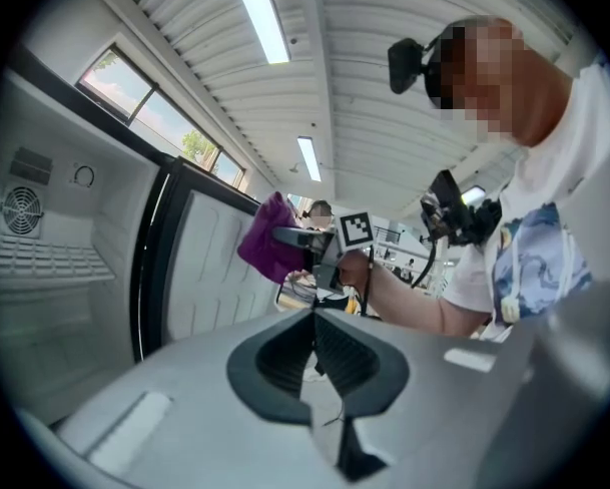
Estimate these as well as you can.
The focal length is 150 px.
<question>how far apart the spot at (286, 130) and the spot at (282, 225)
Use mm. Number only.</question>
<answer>2421</answer>
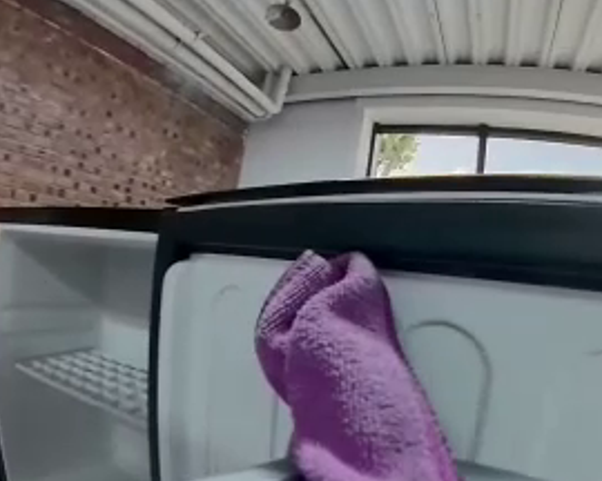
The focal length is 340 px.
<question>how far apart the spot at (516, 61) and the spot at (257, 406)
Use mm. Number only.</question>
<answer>2571</answer>
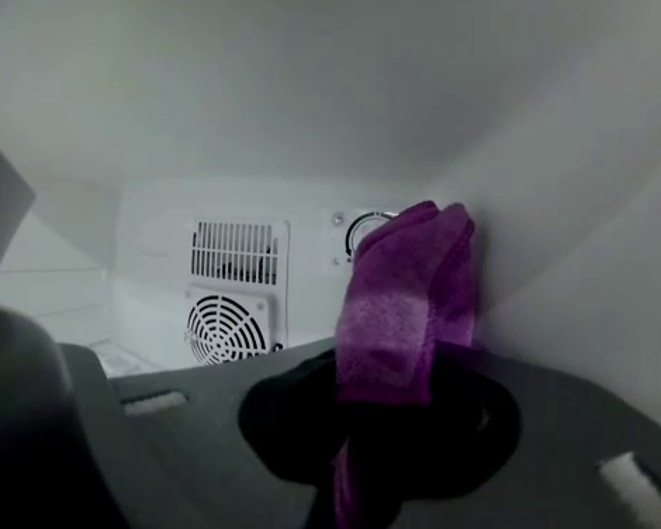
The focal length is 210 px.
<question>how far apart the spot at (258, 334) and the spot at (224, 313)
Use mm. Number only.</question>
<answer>31</answer>
